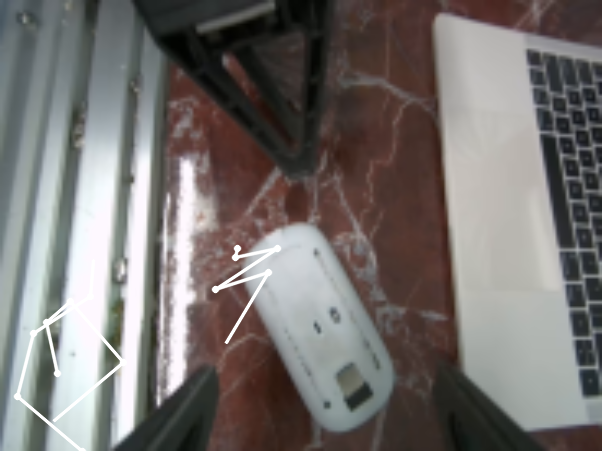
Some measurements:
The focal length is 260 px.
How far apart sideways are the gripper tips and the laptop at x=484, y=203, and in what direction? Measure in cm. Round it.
12cm right
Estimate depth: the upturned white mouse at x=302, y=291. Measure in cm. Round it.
approx. 15cm
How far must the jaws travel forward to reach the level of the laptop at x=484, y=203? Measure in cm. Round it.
approx. 13cm
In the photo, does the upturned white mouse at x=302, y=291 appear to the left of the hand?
yes
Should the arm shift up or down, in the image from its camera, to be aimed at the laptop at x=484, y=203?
up
